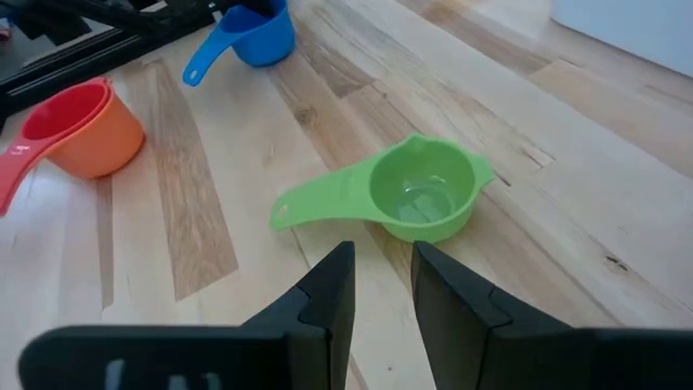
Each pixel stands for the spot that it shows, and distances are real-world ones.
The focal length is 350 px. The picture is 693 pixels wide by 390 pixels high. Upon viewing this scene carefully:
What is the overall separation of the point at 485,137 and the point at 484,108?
31 mm

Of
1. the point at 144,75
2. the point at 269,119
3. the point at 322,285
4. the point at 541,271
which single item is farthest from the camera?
the point at 144,75

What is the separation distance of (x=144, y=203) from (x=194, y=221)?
6.2 centimetres

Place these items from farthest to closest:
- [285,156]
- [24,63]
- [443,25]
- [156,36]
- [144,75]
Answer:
[24,63], [156,36], [144,75], [443,25], [285,156]

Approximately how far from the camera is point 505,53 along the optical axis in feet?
1.020

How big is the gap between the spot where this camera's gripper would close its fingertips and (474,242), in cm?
11.9

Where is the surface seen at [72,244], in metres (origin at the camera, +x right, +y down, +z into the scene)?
(-0.232, 0.038, 0.288)

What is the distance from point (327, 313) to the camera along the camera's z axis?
63 mm

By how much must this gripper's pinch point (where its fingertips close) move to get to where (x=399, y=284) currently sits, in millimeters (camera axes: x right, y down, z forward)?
(17, 31, 95)

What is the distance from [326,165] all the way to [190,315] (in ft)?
0.463

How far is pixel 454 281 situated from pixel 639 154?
0.721 ft

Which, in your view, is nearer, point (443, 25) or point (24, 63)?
point (443, 25)

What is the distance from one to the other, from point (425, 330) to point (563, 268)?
5.43 inches

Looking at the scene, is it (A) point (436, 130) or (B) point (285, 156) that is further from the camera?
(B) point (285, 156)

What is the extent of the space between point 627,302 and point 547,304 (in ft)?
0.120

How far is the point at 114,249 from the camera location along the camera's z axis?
272mm

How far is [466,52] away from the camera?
324 mm

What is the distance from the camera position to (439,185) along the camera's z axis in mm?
229

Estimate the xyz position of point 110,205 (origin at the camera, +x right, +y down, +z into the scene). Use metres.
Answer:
(-0.212, 0.006, 0.306)

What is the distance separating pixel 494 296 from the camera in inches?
2.73

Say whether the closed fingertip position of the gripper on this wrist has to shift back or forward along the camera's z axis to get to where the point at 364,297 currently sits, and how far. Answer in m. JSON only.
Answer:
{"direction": "forward", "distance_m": 0.095}

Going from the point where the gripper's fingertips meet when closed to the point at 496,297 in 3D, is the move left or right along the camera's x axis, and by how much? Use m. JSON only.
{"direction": "right", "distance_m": 0.018}

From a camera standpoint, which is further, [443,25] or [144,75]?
[144,75]

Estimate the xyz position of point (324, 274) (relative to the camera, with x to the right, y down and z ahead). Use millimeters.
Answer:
(-6, 17, 80)

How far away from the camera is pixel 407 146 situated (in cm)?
22.6

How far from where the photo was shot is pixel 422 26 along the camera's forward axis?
36.7 cm

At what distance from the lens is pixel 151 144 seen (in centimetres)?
34.9
